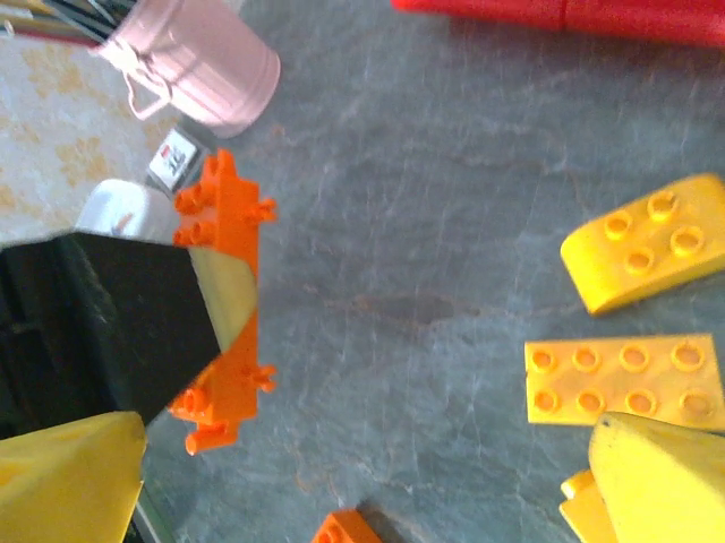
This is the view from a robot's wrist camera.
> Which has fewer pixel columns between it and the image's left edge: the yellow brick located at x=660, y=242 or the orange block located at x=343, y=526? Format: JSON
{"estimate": "the orange block"}
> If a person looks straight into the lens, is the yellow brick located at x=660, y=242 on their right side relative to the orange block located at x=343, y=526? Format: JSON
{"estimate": "no"}
